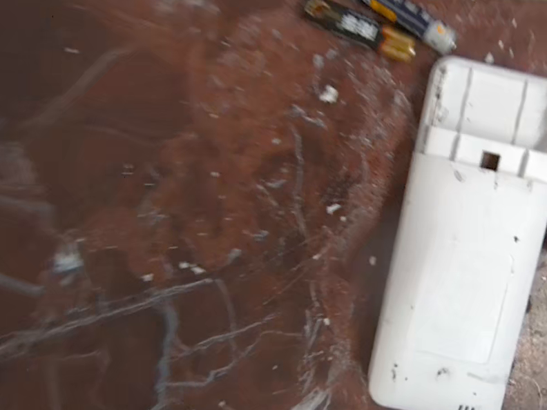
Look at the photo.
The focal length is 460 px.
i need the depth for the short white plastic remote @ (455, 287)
16.3 centimeters

